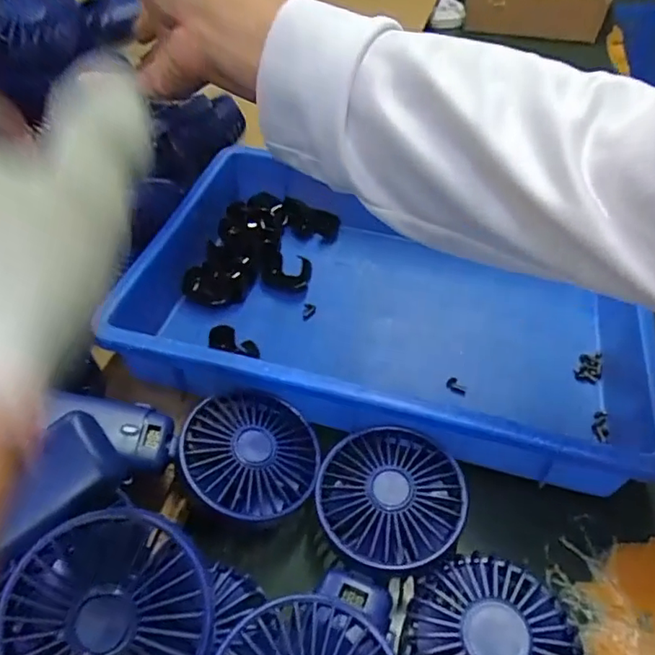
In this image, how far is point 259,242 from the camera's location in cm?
48.5

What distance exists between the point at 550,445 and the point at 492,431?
3.2 cm

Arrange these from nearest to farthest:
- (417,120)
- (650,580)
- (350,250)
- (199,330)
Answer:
(417,120) → (650,580) → (199,330) → (350,250)

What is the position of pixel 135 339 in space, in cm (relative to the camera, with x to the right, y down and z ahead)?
(-12.5, 0.8, 36.6)

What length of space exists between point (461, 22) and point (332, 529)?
0.958 m

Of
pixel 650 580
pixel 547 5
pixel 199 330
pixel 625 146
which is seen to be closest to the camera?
pixel 625 146

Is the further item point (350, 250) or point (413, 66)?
point (350, 250)

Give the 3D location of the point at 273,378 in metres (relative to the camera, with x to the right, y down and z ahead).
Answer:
(-0.034, 0.031, 0.347)

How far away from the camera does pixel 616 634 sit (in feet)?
1.014

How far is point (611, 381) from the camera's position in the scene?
1.364ft

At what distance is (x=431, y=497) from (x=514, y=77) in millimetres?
229

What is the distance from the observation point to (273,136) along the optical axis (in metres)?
0.347

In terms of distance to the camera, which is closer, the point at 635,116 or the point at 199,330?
the point at 635,116

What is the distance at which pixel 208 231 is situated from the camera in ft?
1.675

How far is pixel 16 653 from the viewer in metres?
0.236

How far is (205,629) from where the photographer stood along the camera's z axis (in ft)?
0.786

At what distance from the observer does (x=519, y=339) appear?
17.66 inches

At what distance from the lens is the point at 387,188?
315 mm

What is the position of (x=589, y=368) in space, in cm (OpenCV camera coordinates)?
(20.2, 3.1, 43.1)

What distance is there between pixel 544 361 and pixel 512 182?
0.223 meters

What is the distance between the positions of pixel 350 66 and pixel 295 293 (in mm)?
209

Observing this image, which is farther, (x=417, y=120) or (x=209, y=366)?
(x=209, y=366)

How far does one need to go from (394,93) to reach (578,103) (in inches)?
3.41
